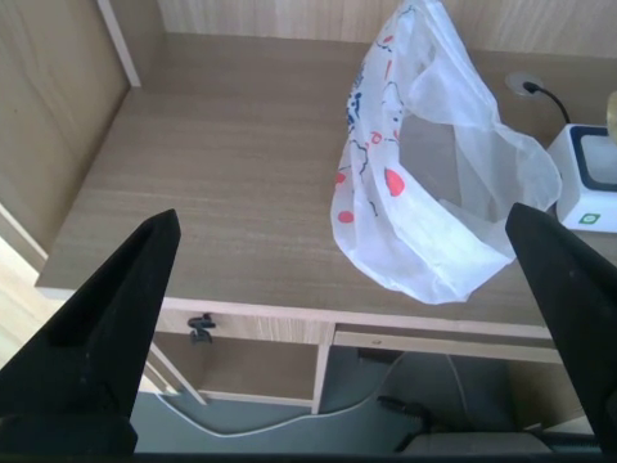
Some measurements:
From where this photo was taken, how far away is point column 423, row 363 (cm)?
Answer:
106.4 centimeters
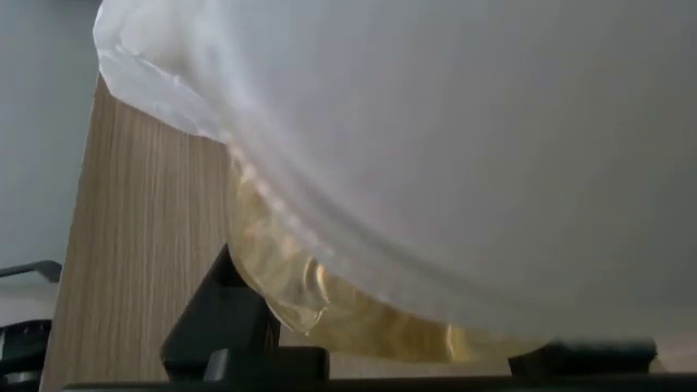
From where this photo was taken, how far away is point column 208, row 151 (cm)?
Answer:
34.2 centimeters
